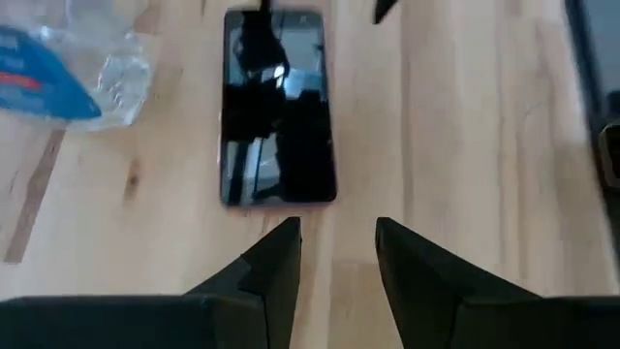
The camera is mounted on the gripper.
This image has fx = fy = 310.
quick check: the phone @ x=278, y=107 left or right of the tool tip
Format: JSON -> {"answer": "left"}
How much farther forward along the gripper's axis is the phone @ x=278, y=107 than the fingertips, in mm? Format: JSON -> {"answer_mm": 121}
